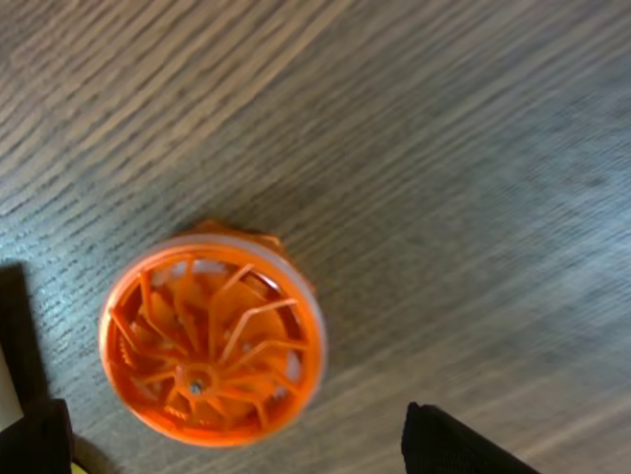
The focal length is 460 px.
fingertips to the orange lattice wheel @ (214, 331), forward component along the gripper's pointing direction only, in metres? 0.011 m
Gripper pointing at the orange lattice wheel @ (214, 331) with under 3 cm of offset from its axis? yes
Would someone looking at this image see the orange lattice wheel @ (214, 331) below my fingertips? no
